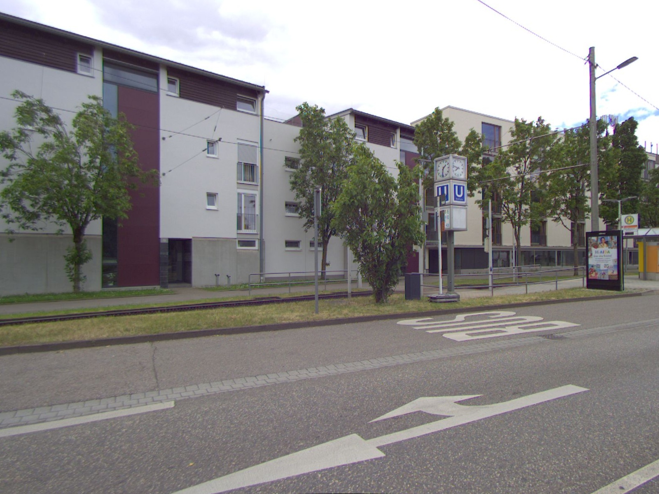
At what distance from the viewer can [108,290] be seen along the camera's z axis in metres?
17.5

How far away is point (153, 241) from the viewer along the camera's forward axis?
2049 cm

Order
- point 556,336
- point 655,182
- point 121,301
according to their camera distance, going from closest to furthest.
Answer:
point 556,336 < point 121,301 < point 655,182

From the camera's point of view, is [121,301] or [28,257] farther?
[28,257]

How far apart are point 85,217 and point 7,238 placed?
262 cm

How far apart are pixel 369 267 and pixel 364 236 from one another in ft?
2.71

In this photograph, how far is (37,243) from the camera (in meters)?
17.7

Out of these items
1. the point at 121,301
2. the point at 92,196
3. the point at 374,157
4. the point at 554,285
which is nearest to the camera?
the point at 374,157

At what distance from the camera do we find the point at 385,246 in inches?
436

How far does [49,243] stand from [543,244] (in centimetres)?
3726

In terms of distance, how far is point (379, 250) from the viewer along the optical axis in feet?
35.6

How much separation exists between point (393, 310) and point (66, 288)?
15.5 m

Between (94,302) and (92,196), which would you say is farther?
(92,196)

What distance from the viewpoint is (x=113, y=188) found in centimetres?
1552

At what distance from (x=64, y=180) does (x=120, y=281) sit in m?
5.71

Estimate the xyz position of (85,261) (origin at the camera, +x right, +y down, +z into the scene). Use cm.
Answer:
(-1090, 64, 1873)

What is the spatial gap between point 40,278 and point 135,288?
375 cm

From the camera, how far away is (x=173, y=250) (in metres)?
24.3

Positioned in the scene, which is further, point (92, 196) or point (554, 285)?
point (554, 285)

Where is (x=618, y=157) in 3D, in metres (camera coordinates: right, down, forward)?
(23.61, -7.02, 32.11)

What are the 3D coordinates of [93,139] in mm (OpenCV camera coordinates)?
(-8566, -3770, 15216)

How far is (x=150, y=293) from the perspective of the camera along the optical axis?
55.5 ft

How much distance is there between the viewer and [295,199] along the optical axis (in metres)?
25.9
